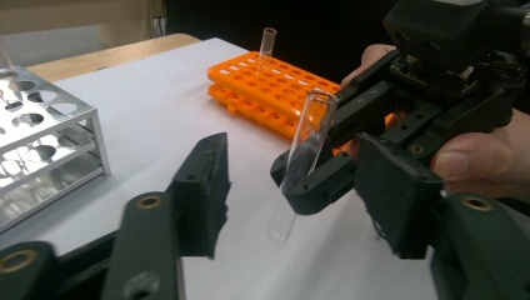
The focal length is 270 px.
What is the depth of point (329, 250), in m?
0.242
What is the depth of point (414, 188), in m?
0.070
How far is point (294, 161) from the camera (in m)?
0.141
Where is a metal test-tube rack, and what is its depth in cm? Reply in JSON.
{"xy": [51, 146], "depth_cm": 21.0}
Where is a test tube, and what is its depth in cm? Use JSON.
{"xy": [320, 100], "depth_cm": 12.8}
